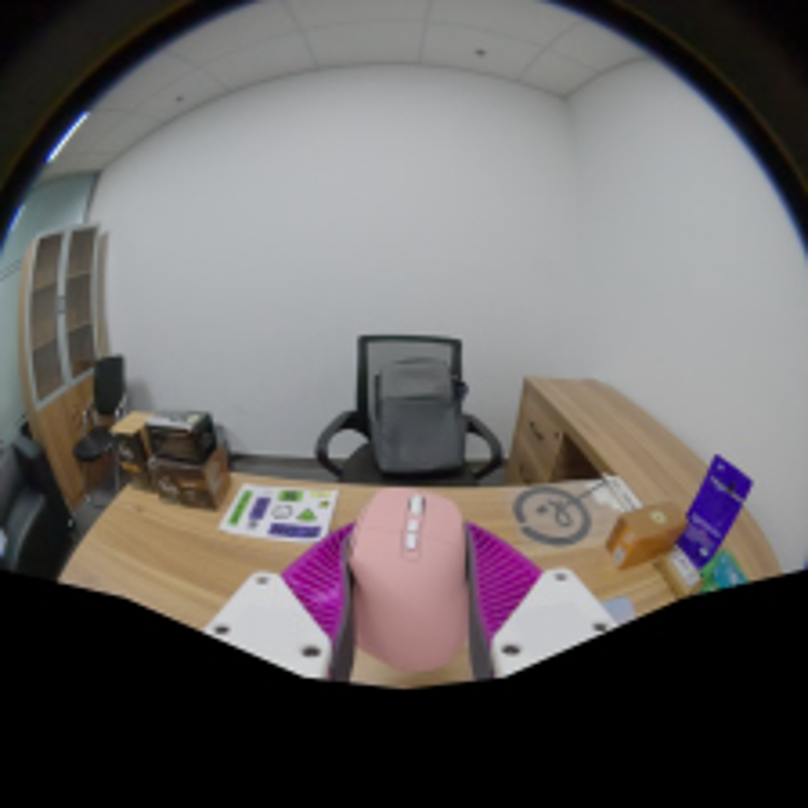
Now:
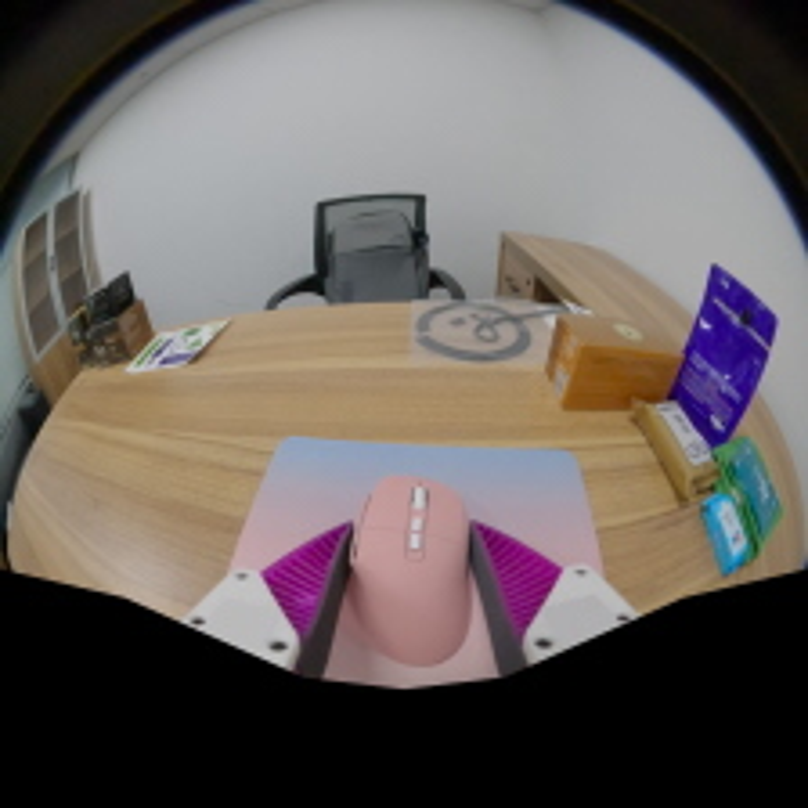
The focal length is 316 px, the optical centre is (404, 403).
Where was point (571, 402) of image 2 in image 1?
[624, 566]
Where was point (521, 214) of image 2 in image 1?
[533, 349]
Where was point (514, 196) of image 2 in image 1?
[528, 332]
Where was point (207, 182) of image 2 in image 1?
[236, 278]
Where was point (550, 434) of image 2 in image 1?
[614, 589]
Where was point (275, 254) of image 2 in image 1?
[301, 372]
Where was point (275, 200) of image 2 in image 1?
[306, 316]
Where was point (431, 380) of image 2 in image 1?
[542, 565]
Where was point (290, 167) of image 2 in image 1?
[324, 284]
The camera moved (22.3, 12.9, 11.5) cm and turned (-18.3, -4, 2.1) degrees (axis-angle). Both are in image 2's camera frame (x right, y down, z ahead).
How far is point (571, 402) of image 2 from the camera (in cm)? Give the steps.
Same point in image 1: (624, 566)
Lens distortion: too large to triangulate
Depth by eye ≈ 28.4 cm
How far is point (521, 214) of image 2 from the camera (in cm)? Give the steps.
Same point in image 1: (533, 349)
Lens distortion: too large to triangulate
Depth by eye ≈ 133.1 cm
